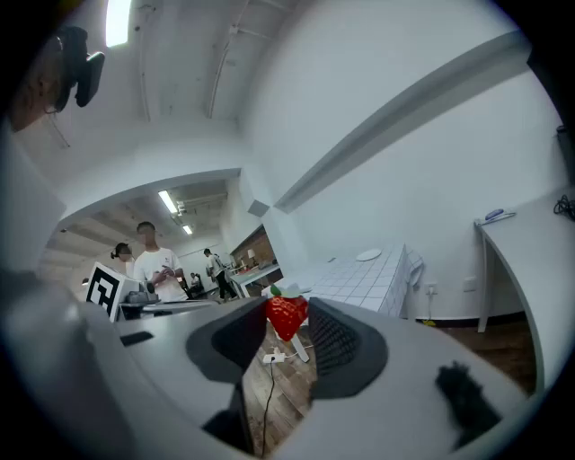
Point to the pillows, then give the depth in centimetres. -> not found
please estimate depth for pixel column 265, row 247 -> 240.6 cm
Give the pixel coordinates of the strawberry. -> column 287, row 316
Looking at this photo, what's the depth of pixel column 392, row 208? -> 69.1 cm
